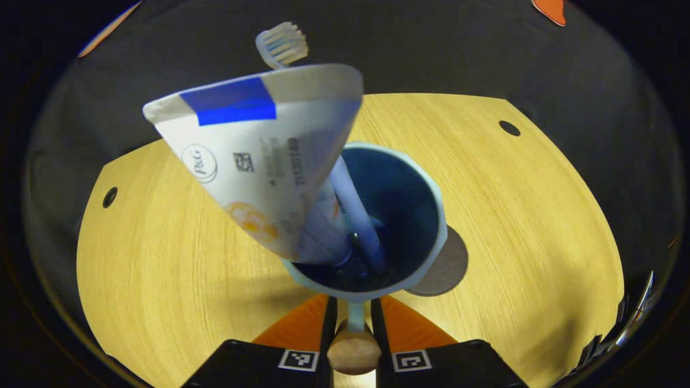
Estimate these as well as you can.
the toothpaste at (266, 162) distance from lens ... 4.5 centimetres
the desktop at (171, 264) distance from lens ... 20.4 centimetres
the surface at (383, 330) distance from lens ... 8.5 centimetres
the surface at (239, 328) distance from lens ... 16.4 centimetres
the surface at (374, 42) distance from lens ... 26.1 centimetres
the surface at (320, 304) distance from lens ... 11.9 centimetres
